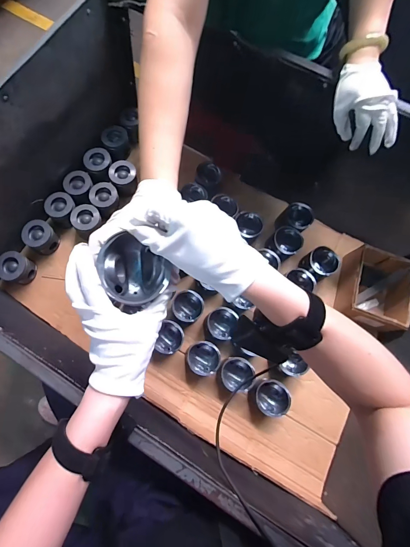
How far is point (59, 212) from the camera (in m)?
0.847
